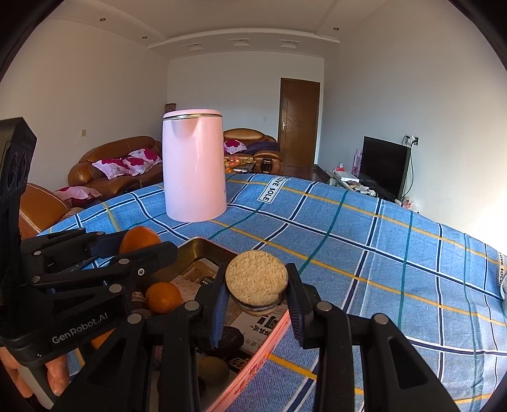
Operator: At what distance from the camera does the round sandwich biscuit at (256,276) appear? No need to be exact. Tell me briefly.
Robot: Roughly 10 cm.
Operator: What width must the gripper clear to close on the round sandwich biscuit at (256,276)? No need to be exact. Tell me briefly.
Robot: That'd be about 3 cm.
